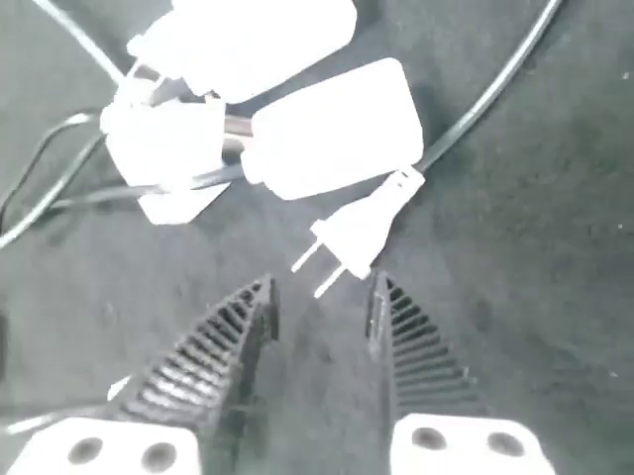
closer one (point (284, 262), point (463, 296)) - point (463, 296)
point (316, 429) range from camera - 17 cm
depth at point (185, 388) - 9 cm
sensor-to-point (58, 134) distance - 21 cm
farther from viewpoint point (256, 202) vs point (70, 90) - point (70, 90)
